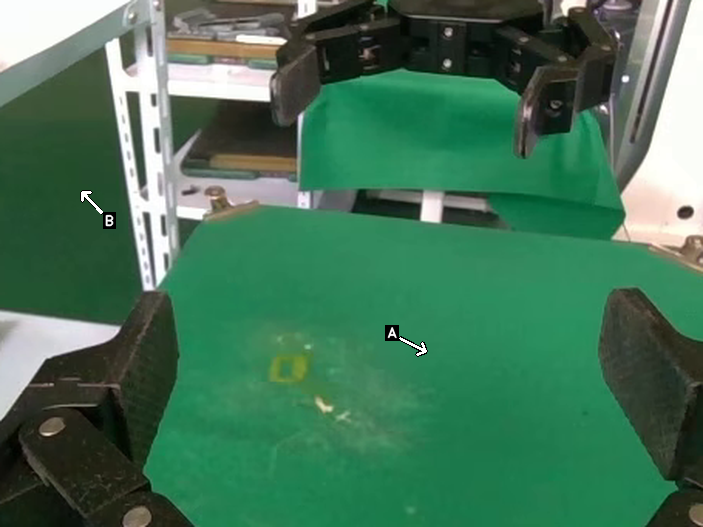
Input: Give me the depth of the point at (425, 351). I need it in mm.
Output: 629
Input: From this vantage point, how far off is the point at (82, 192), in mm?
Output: 2627
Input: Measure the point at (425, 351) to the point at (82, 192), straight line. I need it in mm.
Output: 2323
